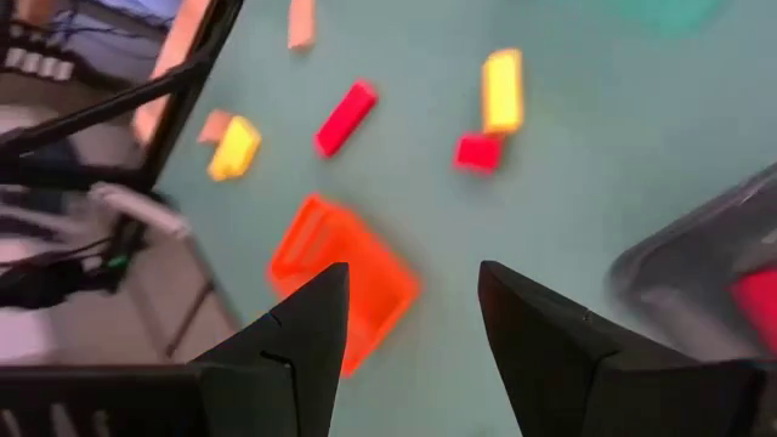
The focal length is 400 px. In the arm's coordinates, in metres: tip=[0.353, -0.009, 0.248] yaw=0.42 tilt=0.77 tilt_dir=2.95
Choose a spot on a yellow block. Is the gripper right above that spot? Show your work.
Yellow block: pixel (503, 78)
Going straight down, the gripper lands at: (602, 255)
Gap right in the picture ≈ -0.064 m
Gap up in the picture ≈ 0.146 m
Picture right, in the arm's axes = (cos(yaw), sin(yaw)) = (cos(0.42), sin(0.42)) = (0.913, 0.408)
Picture up, in the arm's axes = (-sin(yaw), cos(yaw)) = (-0.408, 0.913)
Move = gap right × picture right + gap up × picture up = -0.064 × (0.913, 0.408) + 0.146 × (-0.408, 0.913) = (-0.118, 0.107) m
Target = tip + move = (0.353, -0.009) + (-0.118, 0.107) = (0.235, 0.098) m
Length of the move = √((-0.118)² + 0.107²) = 0.159 m
Lined up (within 0.02 m)? 0.159 ≥ 0.02, so no
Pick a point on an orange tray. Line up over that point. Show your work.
Orange tray: pixel (328, 237)
Going straight down, the gripper lands at: (602, 255)
Gap right in the picture ≈ -0.277 m
Gap up in the picture ≈ 0.015 m
Picture right, in the arm's axes = (cos(yaw), sin(yaw)) = (cos(0.42), sin(0.42)) = (0.913, 0.408)
Picture up, in the arm's axes = (-sin(yaw), cos(yaw)) = (-0.408, 0.913)
Move = gap right × picture right + gap up × picture up = -0.277 × (0.913, 0.408) + 0.015 × (-0.408, 0.913) = (-0.259, -0.099) m
Target = tip + move = (0.353, -0.009) + (-0.259, -0.099) = (0.094, -0.108) m
Length of the move = √((-0.259)² + (-0.099)²) = 0.277 m
Lined up before moving (within 0.02 m)? 0.277 ≥ 0.02, so no
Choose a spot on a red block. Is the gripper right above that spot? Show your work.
Red block: pixel (359, 98)
Going straight down, the gripper lands at: (602, 255)
Gap right in the picture ≈ -0.226 m
Gap up in the picture ≈ 0.164 m
Picture right, in the arm's axes = (cos(yaw), sin(yaw)) = (cos(0.42), sin(0.42)) = (0.913, 0.408)
Picture up, in the arm's axes = (-sin(yaw), cos(yaw)) = (-0.408, 0.913)
Move = gap right × picture right + gap up × picture up = -0.226 × (0.913, 0.408) + 0.164 × (-0.408, 0.913) = (-0.273, 0.058) m
Target = tip + move = (0.353, -0.009) + (-0.273, 0.058) = (0.080, 0.049) m
Length of the move = √((-0.273)² + 0.058²) = 0.279 m
Lined up (within 0.02 m)? 0.279 ≥ 0.02, so no
